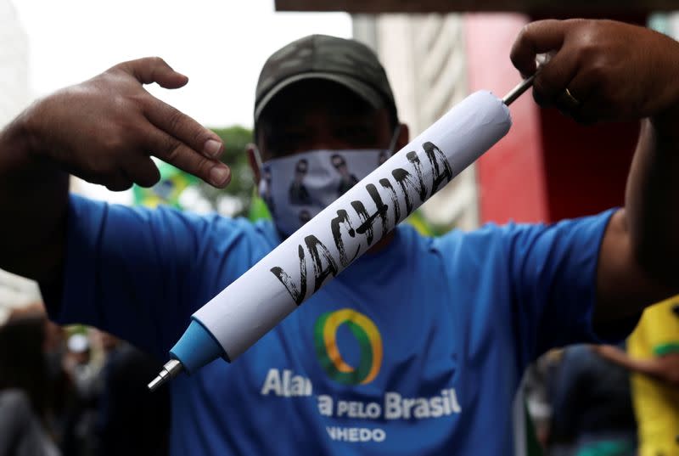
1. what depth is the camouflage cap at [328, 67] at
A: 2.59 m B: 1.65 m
B: 1.65 m
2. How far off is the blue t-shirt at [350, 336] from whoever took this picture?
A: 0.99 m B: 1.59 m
B: 1.59 m
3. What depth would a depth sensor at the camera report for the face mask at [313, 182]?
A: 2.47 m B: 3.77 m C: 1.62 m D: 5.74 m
C: 1.62 m
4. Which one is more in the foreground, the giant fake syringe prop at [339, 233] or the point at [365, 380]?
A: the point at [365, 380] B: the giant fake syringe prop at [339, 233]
B: the giant fake syringe prop at [339, 233]
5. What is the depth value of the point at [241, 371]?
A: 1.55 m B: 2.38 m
A: 1.55 m
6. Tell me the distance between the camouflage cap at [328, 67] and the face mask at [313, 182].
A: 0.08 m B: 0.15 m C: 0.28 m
B: 0.15 m
